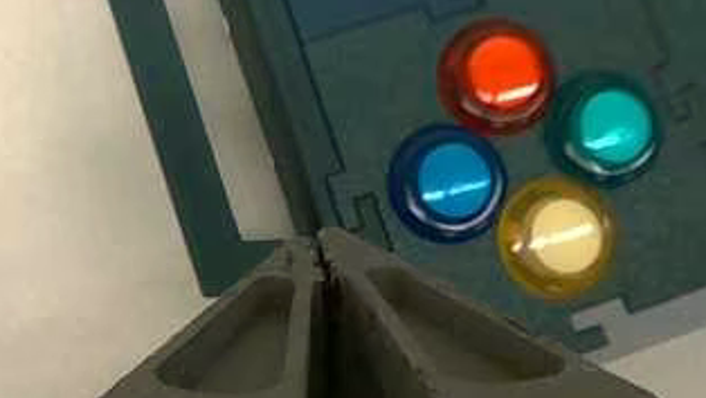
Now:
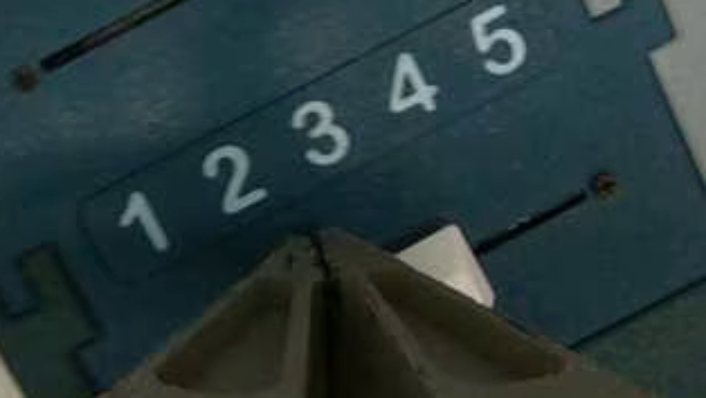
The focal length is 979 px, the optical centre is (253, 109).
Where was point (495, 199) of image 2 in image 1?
out of view
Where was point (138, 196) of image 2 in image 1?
out of view
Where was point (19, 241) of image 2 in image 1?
out of view
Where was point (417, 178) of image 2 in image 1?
out of view
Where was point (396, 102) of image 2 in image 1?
out of view
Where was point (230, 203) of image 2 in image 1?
out of view
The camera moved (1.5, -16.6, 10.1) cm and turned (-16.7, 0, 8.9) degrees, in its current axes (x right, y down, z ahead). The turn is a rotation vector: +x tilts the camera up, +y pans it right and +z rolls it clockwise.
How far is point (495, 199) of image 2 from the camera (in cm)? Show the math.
In image 1: out of view, so can't triangulate
Estimated depth: about 14.9 cm
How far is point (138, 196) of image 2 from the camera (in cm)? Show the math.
In image 1: out of view, so can't triangulate
Estimated depth: about 14.6 cm
